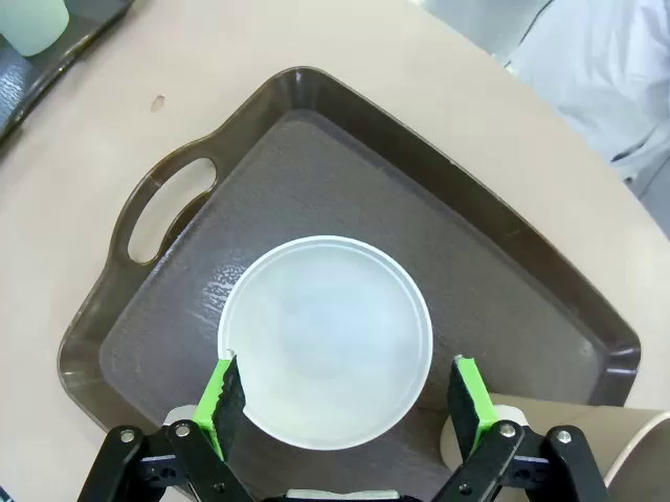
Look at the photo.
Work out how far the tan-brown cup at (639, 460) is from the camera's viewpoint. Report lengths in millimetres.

About 122 mm from the camera.

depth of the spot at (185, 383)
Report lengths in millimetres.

228 mm.

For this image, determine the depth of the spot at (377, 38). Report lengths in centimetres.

Depth: 29.4 cm.

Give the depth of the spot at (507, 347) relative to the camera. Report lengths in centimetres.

It's roughly 26.2 cm from the lens.

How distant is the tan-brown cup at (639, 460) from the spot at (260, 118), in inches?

I get 12.3 in.

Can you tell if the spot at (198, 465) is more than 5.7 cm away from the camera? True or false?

true

